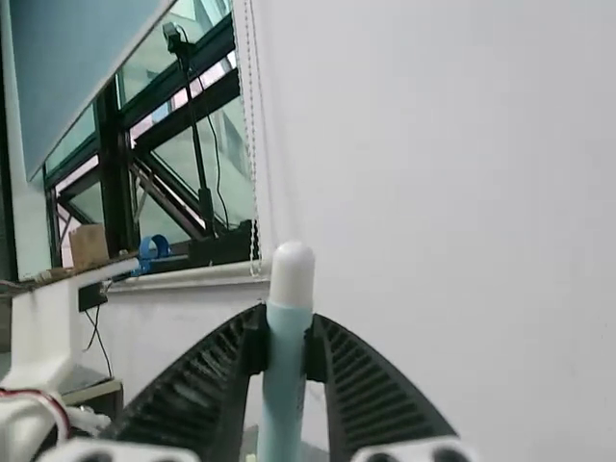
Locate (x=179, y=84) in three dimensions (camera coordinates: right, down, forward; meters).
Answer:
(-0.412, -0.443, 1.309)

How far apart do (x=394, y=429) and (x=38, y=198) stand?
2685mm

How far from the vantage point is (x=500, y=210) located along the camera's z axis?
0.427 m

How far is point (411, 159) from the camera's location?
0.489 metres

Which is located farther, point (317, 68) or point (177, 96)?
point (177, 96)

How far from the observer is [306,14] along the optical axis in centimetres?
58.4

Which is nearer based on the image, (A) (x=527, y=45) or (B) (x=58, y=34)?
(A) (x=527, y=45)

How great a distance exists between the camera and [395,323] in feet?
1.745

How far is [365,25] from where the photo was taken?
0.519 meters

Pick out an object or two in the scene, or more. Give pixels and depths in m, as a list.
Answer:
- white wall (452,192): 0.459 m

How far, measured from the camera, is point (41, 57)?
1834mm

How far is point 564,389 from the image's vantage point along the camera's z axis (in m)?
0.404

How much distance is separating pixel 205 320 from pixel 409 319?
462 millimetres

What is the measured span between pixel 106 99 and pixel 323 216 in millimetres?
1404

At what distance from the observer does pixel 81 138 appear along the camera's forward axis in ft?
6.088

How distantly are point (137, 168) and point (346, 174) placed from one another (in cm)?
120.5

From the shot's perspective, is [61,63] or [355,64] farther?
[61,63]

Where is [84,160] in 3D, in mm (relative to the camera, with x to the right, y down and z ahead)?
(-995, -306, 1866)
